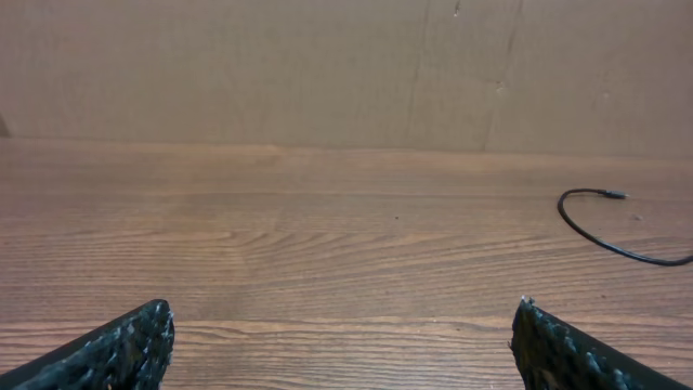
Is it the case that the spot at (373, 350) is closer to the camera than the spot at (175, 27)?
Yes
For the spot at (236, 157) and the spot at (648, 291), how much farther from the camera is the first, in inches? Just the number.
8.4
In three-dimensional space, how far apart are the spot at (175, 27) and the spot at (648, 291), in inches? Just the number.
26.7
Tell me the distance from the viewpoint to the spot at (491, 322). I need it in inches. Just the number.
12.1
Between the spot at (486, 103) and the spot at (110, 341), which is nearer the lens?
spot at (110, 341)
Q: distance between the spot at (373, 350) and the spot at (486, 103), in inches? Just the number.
19.0
